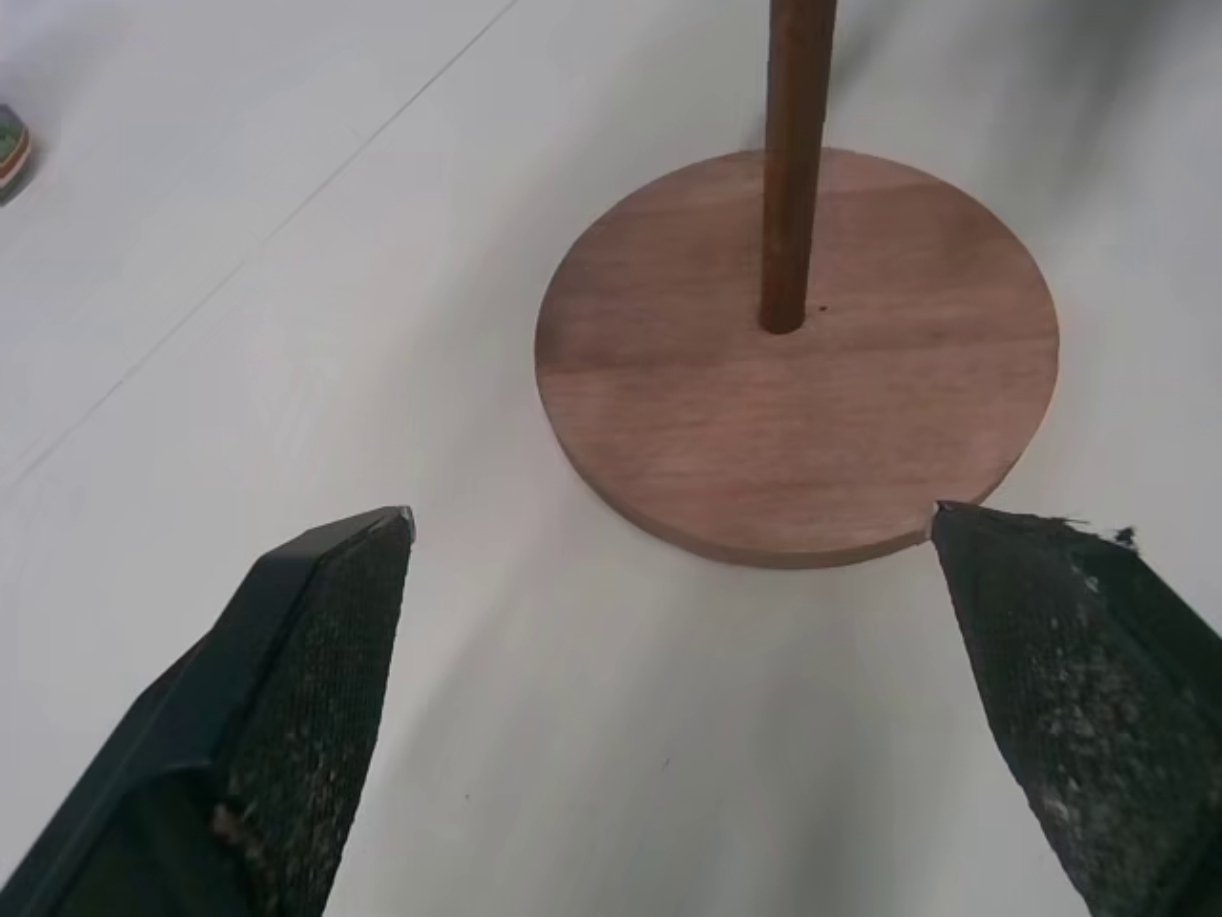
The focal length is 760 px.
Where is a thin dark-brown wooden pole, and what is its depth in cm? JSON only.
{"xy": [795, 191], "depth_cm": 15.9}
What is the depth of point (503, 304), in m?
0.235
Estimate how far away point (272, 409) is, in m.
0.231
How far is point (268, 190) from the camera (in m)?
0.287
